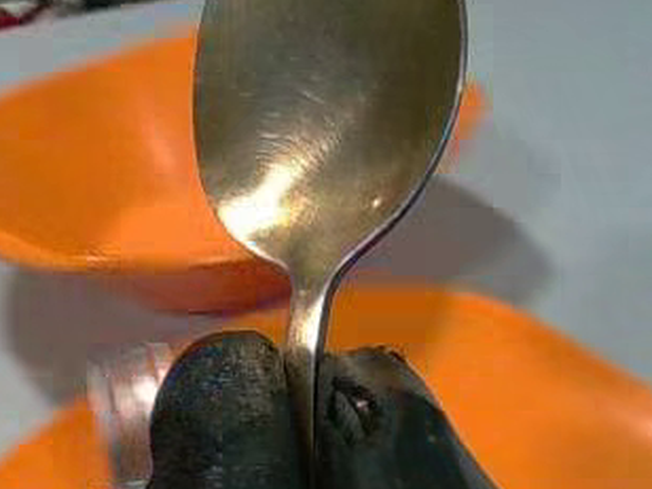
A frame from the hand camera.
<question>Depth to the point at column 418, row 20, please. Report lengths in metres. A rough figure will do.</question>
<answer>~0.12 m</answer>
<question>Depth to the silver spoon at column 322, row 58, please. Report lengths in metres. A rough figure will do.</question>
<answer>~0.12 m</answer>
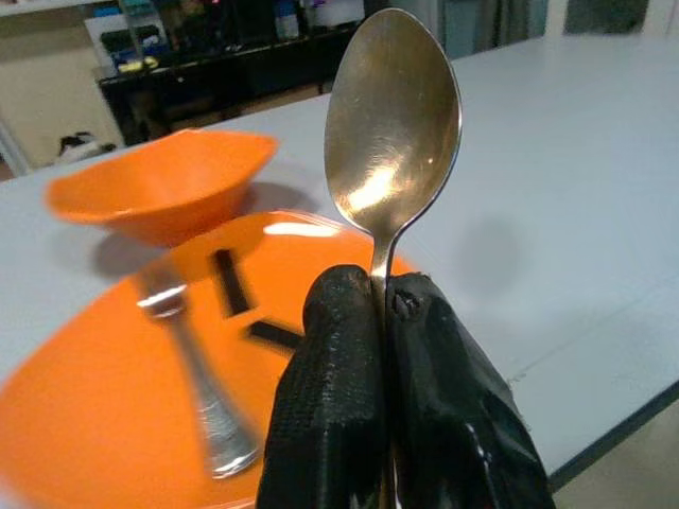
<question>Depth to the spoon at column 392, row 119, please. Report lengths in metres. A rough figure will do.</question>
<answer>~0.12 m</answer>
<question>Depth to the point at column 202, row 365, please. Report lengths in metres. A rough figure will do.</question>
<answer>~0.22 m</answer>
